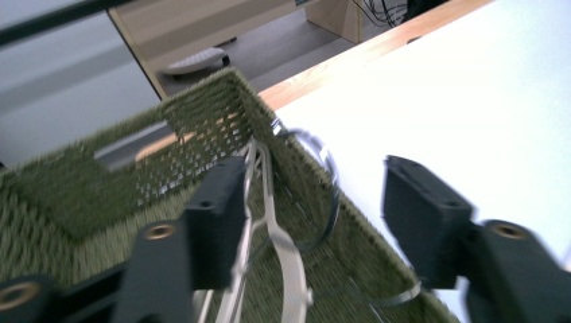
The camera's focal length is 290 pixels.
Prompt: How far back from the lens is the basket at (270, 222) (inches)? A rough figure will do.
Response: Somewhere near 12 in.

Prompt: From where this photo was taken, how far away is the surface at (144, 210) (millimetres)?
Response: The surface at (144, 210) sits about 358 mm away.

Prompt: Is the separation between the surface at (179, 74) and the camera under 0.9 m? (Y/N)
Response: N.

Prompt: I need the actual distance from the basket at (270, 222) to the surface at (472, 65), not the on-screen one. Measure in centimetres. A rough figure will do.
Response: Roughly 38 cm in a straight line.

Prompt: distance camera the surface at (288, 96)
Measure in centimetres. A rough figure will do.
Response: 50 cm or so.

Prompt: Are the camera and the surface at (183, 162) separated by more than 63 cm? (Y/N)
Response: N.

